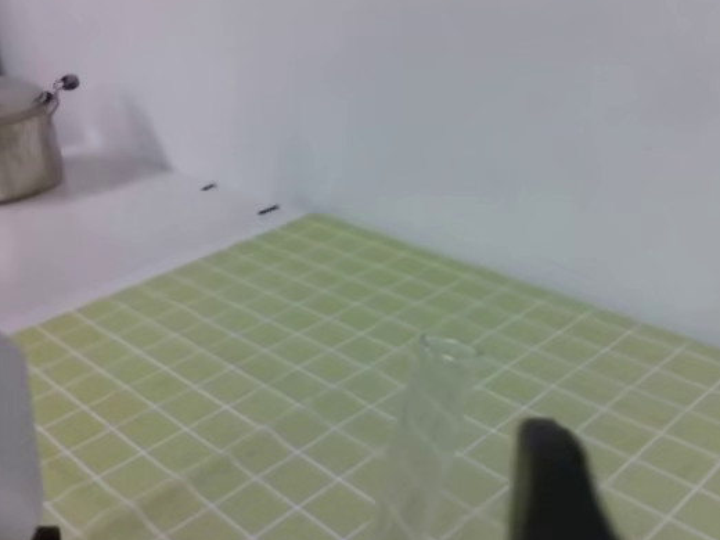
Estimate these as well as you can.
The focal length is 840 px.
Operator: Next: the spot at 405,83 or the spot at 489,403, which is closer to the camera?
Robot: The spot at 489,403 is nearer the lens.
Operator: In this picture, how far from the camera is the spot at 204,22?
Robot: 46.0 inches.
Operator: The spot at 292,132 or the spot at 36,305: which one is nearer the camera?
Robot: The spot at 36,305 sits closer.
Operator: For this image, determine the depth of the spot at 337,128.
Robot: Maybe 40.7 inches.
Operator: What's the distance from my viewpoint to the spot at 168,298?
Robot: Estimated at 35.4 inches.
